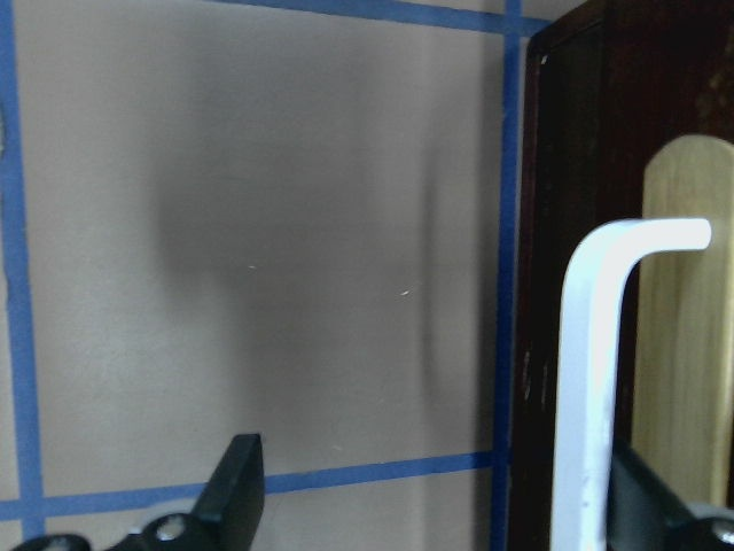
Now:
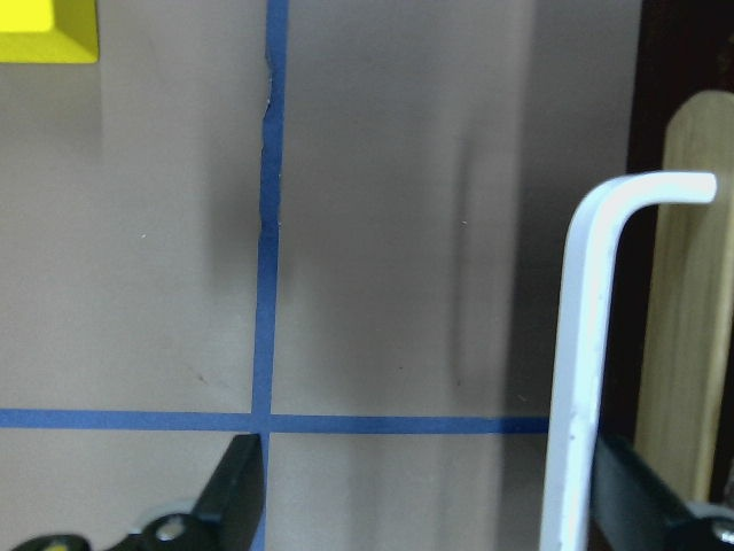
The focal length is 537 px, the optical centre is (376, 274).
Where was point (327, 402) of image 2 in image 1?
[112, 476]
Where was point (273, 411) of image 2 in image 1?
[47, 493]
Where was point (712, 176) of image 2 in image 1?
moved
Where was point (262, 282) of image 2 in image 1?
[16, 351]
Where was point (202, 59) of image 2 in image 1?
out of view
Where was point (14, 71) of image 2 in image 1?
out of view
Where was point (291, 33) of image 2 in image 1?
[23, 72]
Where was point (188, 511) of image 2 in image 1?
on the gripper
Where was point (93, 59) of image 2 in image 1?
out of view
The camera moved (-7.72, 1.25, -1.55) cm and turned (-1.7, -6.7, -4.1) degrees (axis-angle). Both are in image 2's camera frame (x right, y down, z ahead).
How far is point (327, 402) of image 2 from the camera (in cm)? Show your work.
Same point in image 1: (112, 476)
Lens distortion: small
Without the rotation = (112, 476) rotated by (1.7, 6.7, 4.1) degrees = (176, 433)
Parallax in x = 176 - 327 = -151 px
Pixels from centre = 176 - 376 = -200 px
Depth = (focal length * move right - pixels from centre * move ahead) / parallax = (537 * (-7.72) - (-200) * (-1.55)) / (-151) = (-4145.64 - 310) / (-151) = -4455.64 / (-151) = 29.5 cm
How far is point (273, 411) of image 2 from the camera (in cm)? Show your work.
Same point in image 1: (47, 493)
Lens distortion: small
Without the rotation = (47, 493) rotated by (1.7, 6.7, 4.1) degrees = (118, 442)
Parallax in x = 118 - 273 = -155 px
Pixels from centre = 118 - 376 = -258 px
Depth = (focal length * move right - pixels from centre * move ahead) / parallax = (537 * (-7.72) - (-258) * (-1.55)) / (-155) = (-4145.64 - 399.9) / (-155) = -4545.54 / (-155) = 29.3 cm
